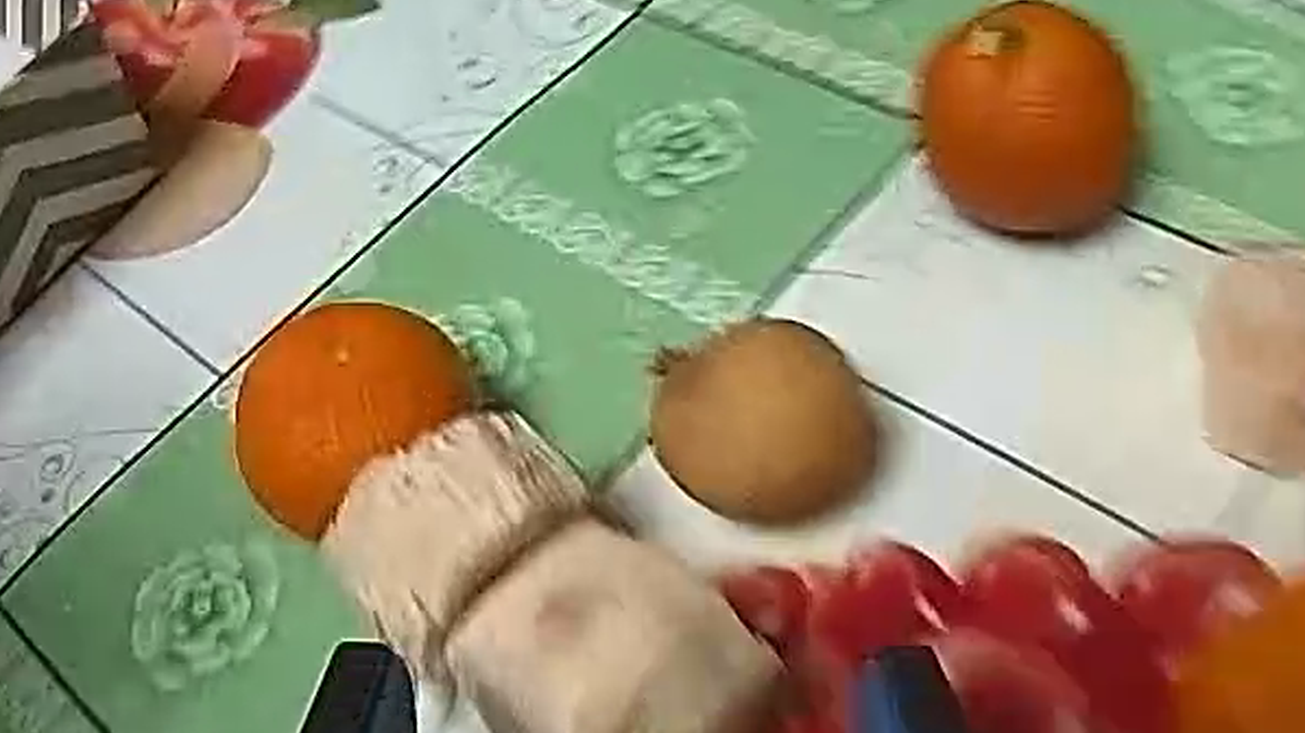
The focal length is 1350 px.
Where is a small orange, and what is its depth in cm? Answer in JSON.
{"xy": [339, 385], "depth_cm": 15.6}
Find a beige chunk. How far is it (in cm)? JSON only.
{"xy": [605, 662], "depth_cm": 12.3}
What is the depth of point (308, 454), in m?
0.154
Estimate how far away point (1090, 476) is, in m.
0.156
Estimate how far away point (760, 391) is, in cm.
14.8
